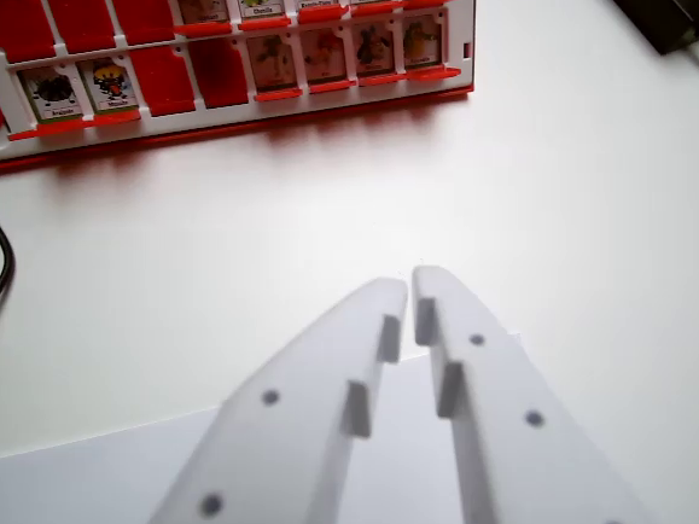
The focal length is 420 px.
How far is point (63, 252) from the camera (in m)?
0.235
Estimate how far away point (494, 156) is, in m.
0.272
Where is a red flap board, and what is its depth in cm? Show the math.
Pixel: (76, 1)
Endpoints: (56, 20), (106, 5)
Apparent size = √((106 - 56)² + (20 - 5)²) = 52 px
Real size ≈ 2.7 cm
Distance = focal length · real size / apparent size = 420 · 2.7 / 52 = 21.8 cm
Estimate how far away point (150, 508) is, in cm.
19.1
